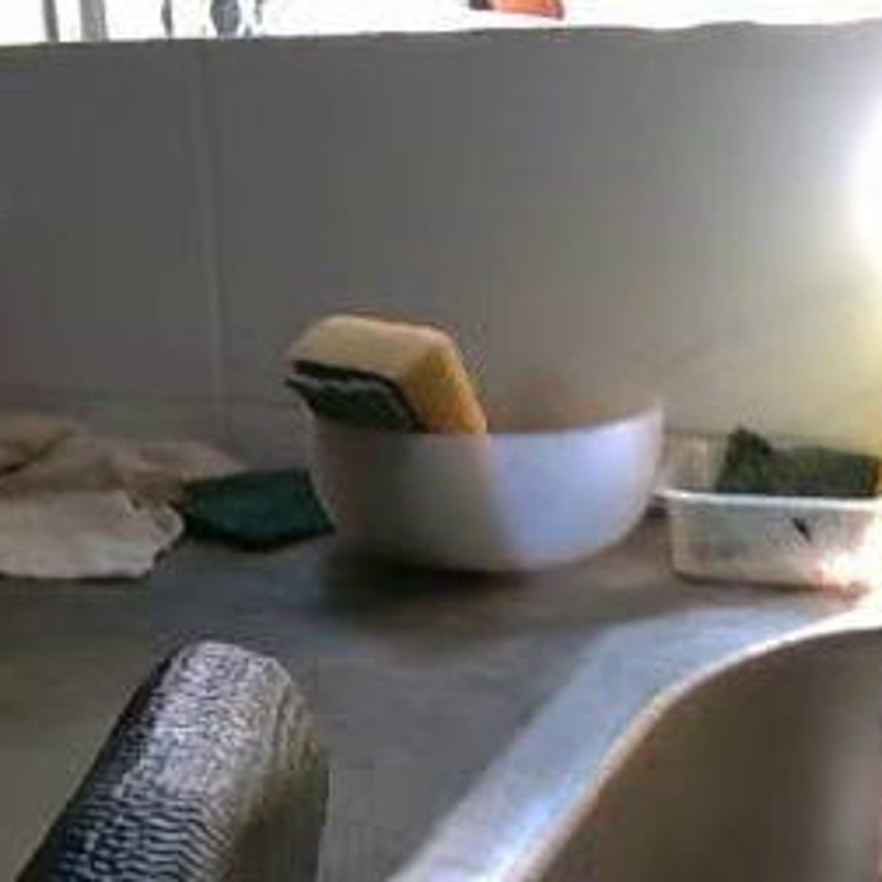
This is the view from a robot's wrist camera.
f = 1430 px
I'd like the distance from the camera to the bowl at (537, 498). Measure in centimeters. 49.4 cm
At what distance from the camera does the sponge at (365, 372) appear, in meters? 0.485 m
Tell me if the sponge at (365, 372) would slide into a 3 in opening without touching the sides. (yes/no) yes
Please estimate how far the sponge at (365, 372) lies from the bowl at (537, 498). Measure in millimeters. 73 mm
